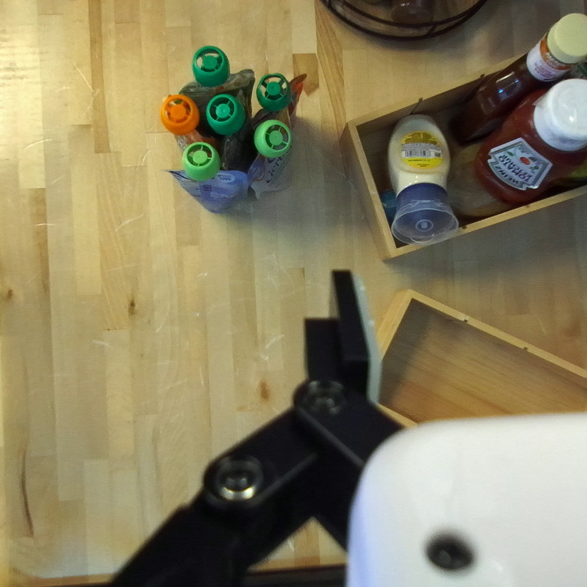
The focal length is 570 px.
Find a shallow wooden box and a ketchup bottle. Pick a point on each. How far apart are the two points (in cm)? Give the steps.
Shallow wooden box: pixel (465, 372), depth: about 63.4 cm
Ketchup bottle: pixel (530, 154), depth: about 50.0 cm
Gap across the image: about 21.2 cm
Depth gap = 63.4 - 50.0 = 13.4 cm
Distance = sqrt(gap across the image^2 + depth gap^2) = sqrt(21.2^2 + 13.4^2) = 25.1 cm
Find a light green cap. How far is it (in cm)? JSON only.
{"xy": [200, 157], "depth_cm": 48.8}
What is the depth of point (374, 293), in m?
0.640
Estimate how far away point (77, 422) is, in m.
0.626
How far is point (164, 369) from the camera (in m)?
0.631
